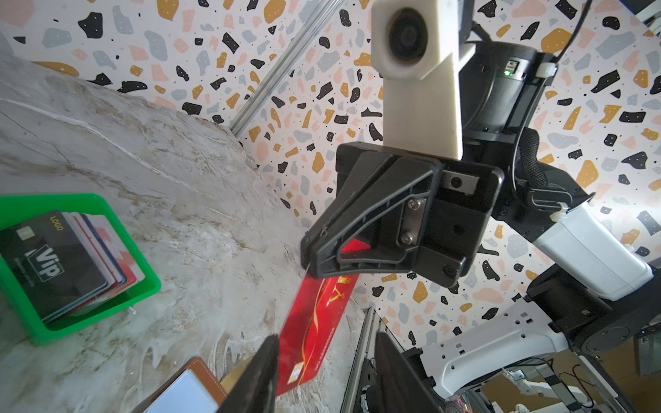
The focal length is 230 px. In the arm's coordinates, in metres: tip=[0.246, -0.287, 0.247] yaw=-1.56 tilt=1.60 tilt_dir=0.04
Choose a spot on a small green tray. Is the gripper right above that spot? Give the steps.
Small green tray: at (51, 202)
Where the gripper would land: below the picture
Gap right in the picture ≈ -0.193 m
Gap up in the picture ≈ 0.149 m
Picture right, in the arm's axes = (cos(yaw), sin(yaw)) = (cos(-1.56), sin(-1.56)) = (0.011, -1.000)
Picture up, in the arm's axes = (-sin(yaw), cos(yaw)) = (1.000, 0.011)
Move = gap right × picture right + gap up × picture up = -0.193 × (0.011, -1.000) + 0.149 × (1.000, 0.011) = (0.147, 0.195) m
Target = tip + move = (0.246, -0.287) + (0.147, 0.195) = (0.393, -0.092) m
Length of the move = √(0.147² + 0.195²) = 0.244 m
Lined up (within 0.02 m)? 0.244 ≥ 0.02, so no
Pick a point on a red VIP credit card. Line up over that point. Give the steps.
Red VIP credit card: at (322, 297)
Where the gripper would land: below the picture
Gap right in the picture ≈ 0.000 m
Gap up in the picture ≈ 0.028 m
Picture right, in the arm's axes = (cos(yaw), sin(yaw)) = (cos(-1.56), sin(-1.56)) = (0.011, -1.000)
Picture up, in the arm's axes = (-sin(yaw), cos(yaw)) = (1.000, 0.011)
Move = gap right × picture right + gap up × picture up = 0.000 × (0.011, -1.000) + 0.028 × (1.000, 0.011) = (0.028, 0.000) m
Target = tip + move = (0.246, -0.287) + (0.028, 0.000) = (0.274, -0.287) m
Length of the move = √(0.028² + 0.000²) = 0.028 m
Lined up already (within 0.02 m)? 0.028 ≥ 0.02, so no
